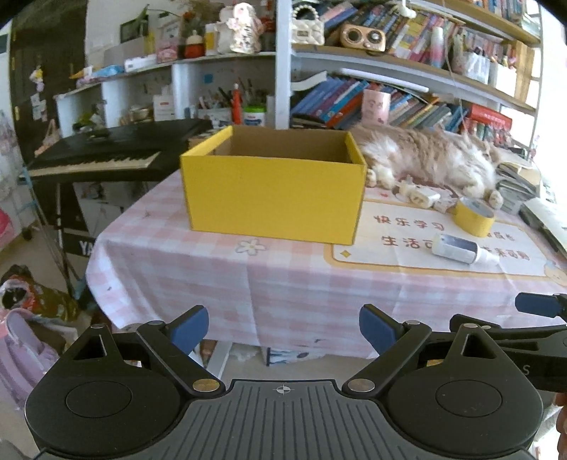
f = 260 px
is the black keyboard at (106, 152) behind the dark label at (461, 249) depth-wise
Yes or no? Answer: Yes
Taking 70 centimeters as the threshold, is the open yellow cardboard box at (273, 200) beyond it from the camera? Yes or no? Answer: No
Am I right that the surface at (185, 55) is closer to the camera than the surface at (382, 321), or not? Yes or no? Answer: No
